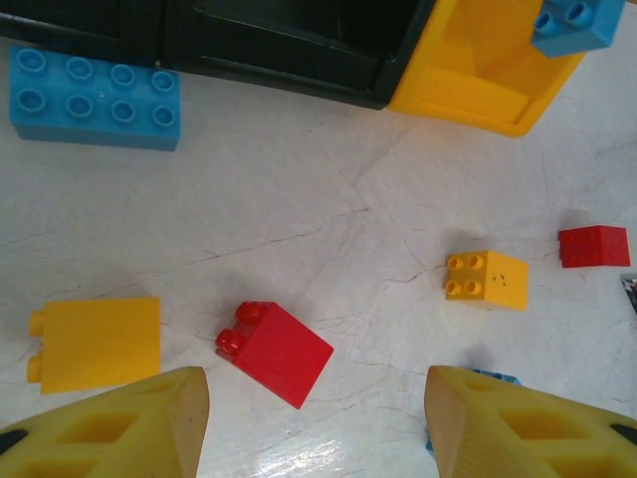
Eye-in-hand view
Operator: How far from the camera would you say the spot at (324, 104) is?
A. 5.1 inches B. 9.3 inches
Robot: B.
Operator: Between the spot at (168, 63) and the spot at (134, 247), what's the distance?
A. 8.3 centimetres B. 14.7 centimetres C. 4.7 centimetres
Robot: A.
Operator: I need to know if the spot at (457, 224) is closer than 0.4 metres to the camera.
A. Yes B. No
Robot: A.
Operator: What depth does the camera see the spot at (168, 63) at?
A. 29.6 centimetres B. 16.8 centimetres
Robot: B.
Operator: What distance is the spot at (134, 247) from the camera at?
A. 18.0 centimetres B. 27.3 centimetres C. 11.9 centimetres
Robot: A.
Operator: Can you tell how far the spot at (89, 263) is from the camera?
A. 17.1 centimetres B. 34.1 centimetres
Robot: A.
